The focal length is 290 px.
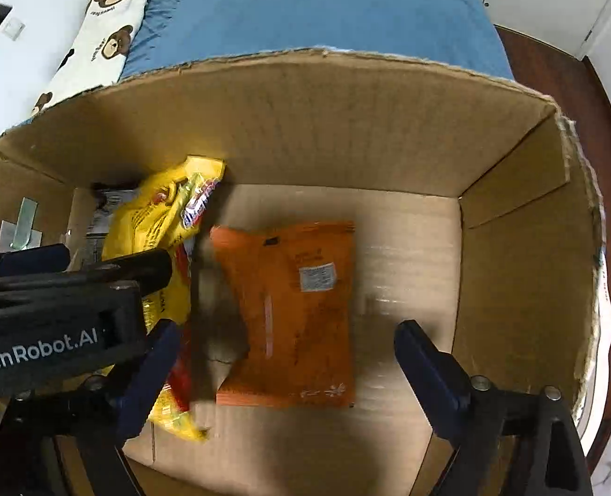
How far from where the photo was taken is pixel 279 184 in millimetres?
172

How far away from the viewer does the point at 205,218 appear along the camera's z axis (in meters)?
0.18

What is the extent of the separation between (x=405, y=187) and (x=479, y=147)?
2.19 inches

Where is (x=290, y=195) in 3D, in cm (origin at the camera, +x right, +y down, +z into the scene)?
(-0.9, -3.2, 17.3)

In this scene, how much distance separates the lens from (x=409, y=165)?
0.432ft

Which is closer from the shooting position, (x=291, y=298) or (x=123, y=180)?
(x=291, y=298)

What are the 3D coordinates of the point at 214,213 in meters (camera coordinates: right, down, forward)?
(-0.057, -0.022, 0.177)

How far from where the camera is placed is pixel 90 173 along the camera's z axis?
0.16 metres

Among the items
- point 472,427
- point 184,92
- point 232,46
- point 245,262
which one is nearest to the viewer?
point 472,427

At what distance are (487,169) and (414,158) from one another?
41mm

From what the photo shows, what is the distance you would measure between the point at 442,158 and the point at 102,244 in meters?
0.19

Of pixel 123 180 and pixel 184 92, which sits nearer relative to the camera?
pixel 184 92

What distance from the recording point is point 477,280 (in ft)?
0.45

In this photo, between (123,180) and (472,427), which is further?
(123,180)

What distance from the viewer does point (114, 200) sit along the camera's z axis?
0.15 m

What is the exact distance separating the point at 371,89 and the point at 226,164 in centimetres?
9.3

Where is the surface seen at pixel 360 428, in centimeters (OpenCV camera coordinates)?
(3.6, 11.2, 15.2)

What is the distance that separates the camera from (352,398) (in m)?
0.15

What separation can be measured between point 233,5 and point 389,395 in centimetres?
101.2

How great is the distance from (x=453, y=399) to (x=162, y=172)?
0.18 metres

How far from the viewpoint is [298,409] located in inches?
6.21

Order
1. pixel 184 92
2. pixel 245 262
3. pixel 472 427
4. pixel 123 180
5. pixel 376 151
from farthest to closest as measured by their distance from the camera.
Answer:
pixel 123 180
pixel 245 262
pixel 376 151
pixel 184 92
pixel 472 427

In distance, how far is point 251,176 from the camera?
0.16 metres
